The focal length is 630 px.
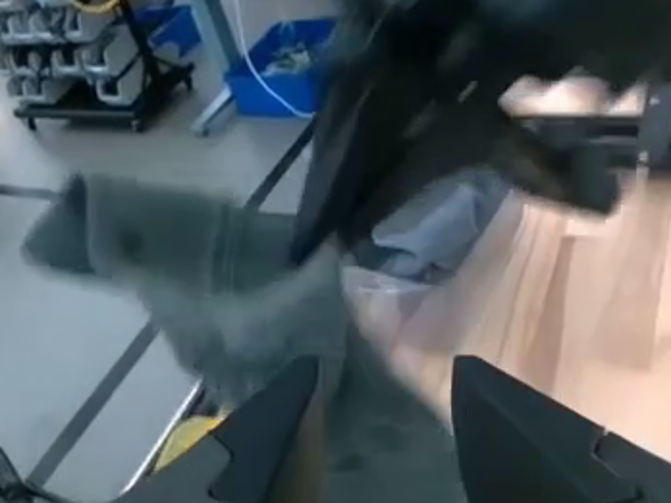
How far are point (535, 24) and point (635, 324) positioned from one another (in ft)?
1.339

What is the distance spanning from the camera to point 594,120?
0.732m

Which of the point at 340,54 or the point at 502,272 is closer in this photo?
the point at 340,54

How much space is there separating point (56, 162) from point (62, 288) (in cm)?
108.0

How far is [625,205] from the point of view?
63.5cm

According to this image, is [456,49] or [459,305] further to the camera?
[459,305]

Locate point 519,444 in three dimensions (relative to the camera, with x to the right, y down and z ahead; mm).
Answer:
(22, 23, 74)

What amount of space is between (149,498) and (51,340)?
7.579ft

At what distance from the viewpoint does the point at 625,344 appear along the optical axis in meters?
0.513

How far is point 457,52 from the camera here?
0.204 m

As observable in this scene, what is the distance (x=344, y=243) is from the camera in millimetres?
217

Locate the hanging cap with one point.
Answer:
(203, 274)

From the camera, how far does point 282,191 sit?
250.4 cm

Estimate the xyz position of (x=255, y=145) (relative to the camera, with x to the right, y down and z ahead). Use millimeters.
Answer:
(-356, -467, 2795)

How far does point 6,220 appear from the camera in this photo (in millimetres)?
2862

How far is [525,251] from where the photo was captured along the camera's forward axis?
0.622 meters

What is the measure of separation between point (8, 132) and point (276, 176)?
202.1cm

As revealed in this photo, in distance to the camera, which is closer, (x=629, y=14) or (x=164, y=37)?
(x=629, y=14)
